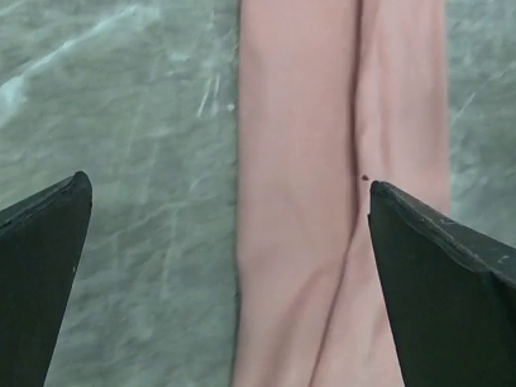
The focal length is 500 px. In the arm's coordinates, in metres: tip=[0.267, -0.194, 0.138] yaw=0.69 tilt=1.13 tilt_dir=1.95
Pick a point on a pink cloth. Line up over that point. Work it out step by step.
Pink cloth: pixel (343, 70)
Spot straight below the gripper: (102, 196)
Error right in the image ≈ 0.161 m
Error up in the image ≈ 0.091 m
Image right, in the arm's axes = (cos(yaw), sin(yaw)) = (cos(0.69), sin(0.69)) = (0.771, 0.637)
Image up, in the arm's axes = (-sin(yaw), cos(yaw)) = (-0.637, 0.771)
Move = error right · image right + error up · image up = 0.161 · (0.771, 0.637) + 0.091 · (-0.637, 0.771) = (0.066, 0.173) m
Goal = tip + move = (0.267, -0.194) + (0.066, 0.173) = (0.333, -0.021) m
Distance to move = √(0.066² + 0.173²) = 0.185 m
Already lined up (within 0.02 m)? 0.185 ≥ 0.02, so no
